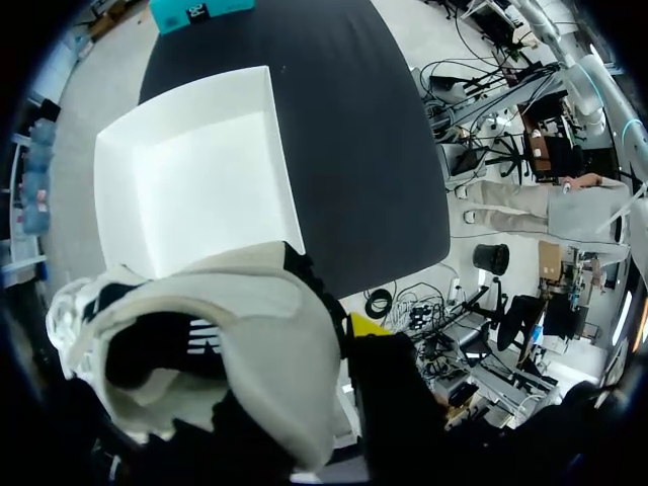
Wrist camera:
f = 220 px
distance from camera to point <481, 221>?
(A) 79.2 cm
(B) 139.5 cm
(B) 139.5 cm
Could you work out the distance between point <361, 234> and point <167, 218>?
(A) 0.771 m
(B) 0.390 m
(B) 0.390 m
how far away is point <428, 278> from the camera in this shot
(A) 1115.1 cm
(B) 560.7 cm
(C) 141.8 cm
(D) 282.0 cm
(C) 141.8 cm
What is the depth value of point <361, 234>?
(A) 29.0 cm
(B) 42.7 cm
(B) 42.7 cm
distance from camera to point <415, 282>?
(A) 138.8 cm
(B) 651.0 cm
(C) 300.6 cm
(A) 138.8 cm
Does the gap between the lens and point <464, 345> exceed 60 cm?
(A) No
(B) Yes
(B) Yes
